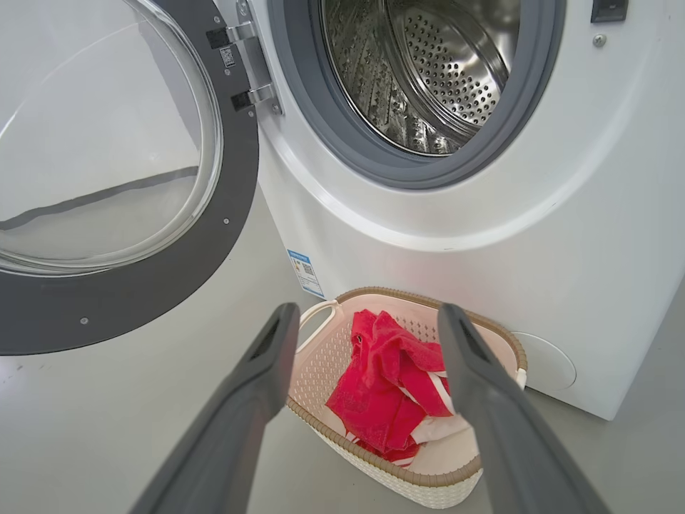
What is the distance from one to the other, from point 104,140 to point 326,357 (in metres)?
0.393

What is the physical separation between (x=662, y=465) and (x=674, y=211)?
33.3 centimetres

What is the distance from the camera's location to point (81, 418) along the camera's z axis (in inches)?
25.96

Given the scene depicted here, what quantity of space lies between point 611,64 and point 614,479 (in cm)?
44.0

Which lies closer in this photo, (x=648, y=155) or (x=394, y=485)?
(x=648, y=155)

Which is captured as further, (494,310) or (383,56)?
(383,56)

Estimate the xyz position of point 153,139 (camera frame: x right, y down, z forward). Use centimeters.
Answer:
(-22.8, -14.2, 42.9)

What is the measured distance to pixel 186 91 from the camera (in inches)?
16.96

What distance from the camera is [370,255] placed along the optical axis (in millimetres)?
536

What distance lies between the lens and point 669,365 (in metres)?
0.476

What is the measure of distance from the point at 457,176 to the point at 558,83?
5.06 inches

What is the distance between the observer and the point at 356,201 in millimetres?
513

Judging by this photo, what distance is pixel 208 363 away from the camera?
70.1cm

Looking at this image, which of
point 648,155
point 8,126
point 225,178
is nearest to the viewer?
point 648,155

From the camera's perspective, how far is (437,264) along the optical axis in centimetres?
45.7

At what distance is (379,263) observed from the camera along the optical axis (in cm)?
53.8

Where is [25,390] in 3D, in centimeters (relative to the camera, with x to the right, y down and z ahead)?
(-68.8, 29.1, 76.0)

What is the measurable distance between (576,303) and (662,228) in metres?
0.115

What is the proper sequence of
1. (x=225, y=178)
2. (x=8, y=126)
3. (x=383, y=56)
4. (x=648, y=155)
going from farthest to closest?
1. (x=383, y=56)
2. (x=225, y=178)
3. (x=8, y=126)
4. (x=648, y=155)

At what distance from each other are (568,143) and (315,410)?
0.440 metres

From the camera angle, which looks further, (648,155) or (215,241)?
(215,241)

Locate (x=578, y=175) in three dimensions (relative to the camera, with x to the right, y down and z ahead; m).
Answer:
(0.201, -0.070, 0.289)

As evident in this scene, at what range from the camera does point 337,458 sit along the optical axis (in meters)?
0.487
